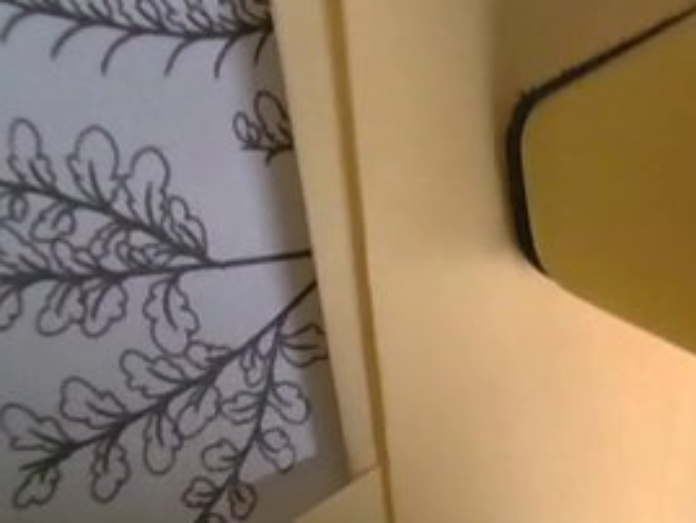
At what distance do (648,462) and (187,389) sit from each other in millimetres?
47

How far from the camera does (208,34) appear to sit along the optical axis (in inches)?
3.05

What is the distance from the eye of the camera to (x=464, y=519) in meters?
0.086

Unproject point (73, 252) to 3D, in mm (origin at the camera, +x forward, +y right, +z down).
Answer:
(73, -18, 0)

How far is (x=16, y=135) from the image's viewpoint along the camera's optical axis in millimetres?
71

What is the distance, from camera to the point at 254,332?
0.079 metres

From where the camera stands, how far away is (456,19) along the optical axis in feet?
0.275

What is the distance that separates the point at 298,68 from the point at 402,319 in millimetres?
21

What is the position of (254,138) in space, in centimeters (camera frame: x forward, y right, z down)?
(7.9, -0.7, -0.9)

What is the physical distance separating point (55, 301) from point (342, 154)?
24mm

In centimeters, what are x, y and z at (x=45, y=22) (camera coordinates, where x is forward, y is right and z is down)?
(7.2, -1.9, -1.6)

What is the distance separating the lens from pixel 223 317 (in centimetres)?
7.8

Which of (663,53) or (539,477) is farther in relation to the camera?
(539,477)

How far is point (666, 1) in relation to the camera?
0.316 ft

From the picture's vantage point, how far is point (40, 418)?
7.2 centimetres

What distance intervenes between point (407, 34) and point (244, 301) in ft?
0.081

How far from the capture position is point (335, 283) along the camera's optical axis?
0.081 m
